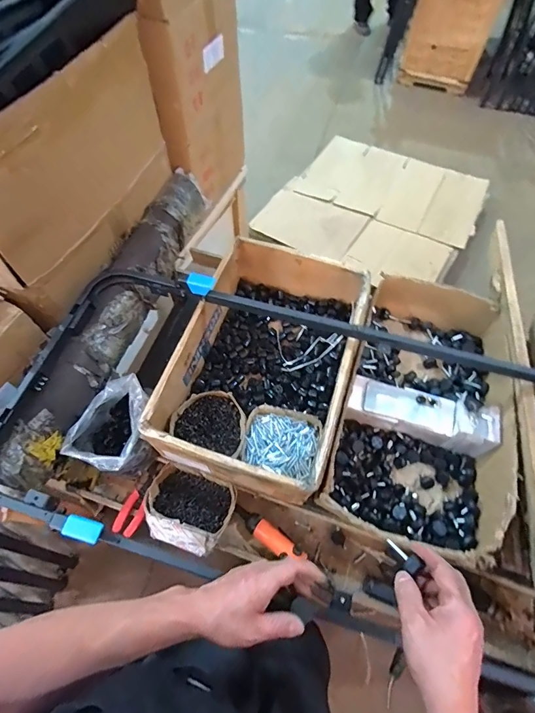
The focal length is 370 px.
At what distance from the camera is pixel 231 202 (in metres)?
1.343

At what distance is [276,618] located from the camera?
46.1cm

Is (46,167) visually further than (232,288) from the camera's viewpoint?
No

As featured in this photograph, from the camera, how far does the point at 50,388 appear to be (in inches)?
27.72

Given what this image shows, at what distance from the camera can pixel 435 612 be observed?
0.402 metres

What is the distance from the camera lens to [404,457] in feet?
2.673

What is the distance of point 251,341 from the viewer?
3.096 ft

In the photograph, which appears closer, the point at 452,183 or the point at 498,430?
the point at 498,430

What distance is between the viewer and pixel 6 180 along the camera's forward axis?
58.0 centimetres

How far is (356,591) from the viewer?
740 mm

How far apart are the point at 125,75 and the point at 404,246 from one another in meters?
1.490

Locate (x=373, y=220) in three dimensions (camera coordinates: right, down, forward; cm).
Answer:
(55.9, -72.2, 197.7)

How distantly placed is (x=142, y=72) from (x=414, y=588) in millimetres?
1000

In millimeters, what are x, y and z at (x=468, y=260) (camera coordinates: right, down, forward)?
(1070, -513, 1985)

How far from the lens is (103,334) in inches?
30.44

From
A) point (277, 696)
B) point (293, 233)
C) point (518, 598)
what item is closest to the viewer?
point (277, 696)

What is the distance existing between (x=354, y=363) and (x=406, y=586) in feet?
1.409

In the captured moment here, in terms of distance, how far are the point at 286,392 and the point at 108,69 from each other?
711mm

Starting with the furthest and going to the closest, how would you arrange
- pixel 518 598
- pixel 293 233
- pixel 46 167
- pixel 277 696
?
pixel 293 233 → pixel 518 598 → pixel 46 167 → pixel 277 696

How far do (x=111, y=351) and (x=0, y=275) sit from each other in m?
0.232

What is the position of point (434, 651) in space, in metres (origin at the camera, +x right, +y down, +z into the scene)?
(0.166, 0.292, 0.370)

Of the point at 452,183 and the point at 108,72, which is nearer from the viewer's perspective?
the point at 108,72

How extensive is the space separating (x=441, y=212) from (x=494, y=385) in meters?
1.456
